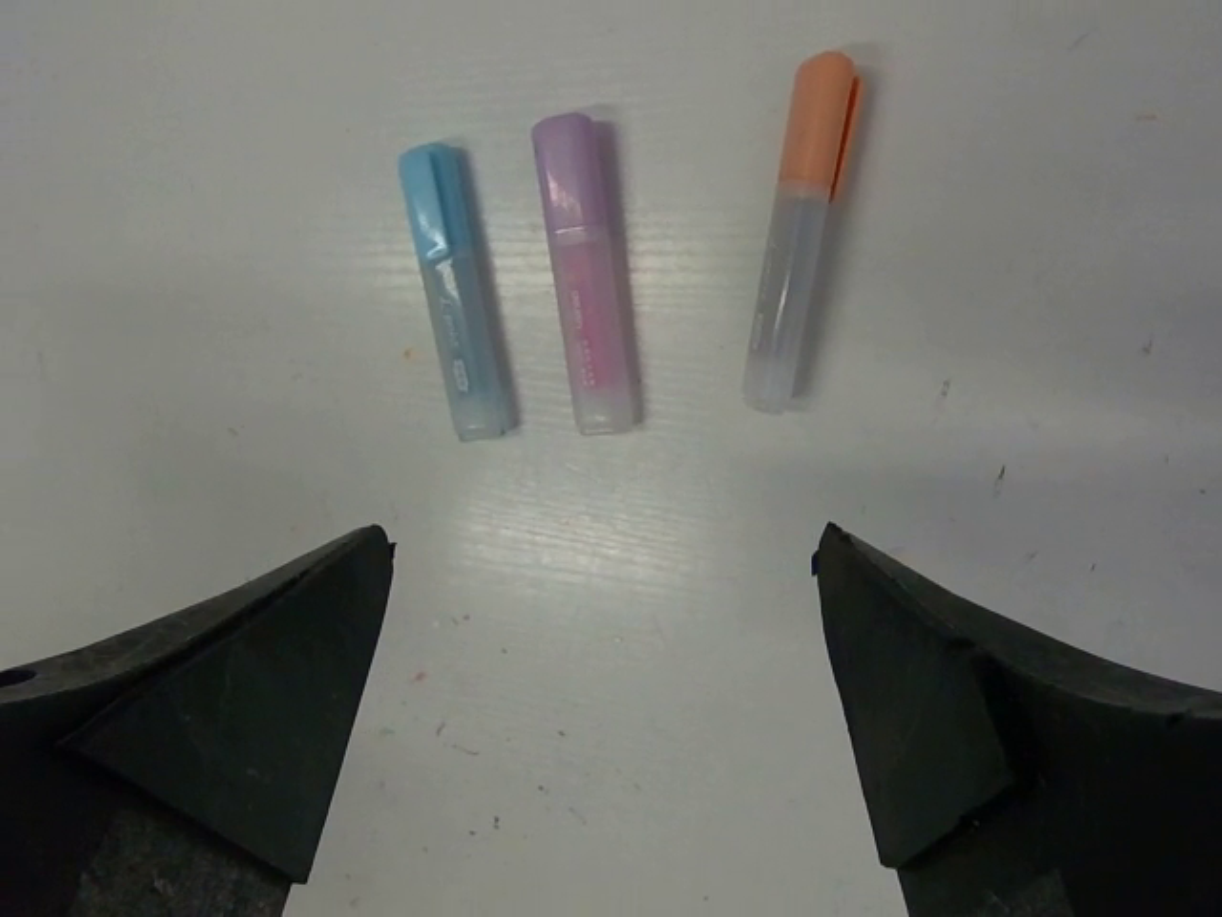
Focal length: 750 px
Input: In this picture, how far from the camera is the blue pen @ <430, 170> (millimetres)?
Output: around 287 mm
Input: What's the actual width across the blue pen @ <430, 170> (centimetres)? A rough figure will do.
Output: around 2 cm
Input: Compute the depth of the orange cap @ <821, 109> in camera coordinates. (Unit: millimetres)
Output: around 239 mm
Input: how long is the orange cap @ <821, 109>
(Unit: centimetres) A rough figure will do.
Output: around 4 cm
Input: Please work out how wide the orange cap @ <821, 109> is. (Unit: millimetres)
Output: around 22 mm
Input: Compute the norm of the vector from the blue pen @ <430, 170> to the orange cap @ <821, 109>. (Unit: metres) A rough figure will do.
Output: around 0.15 m
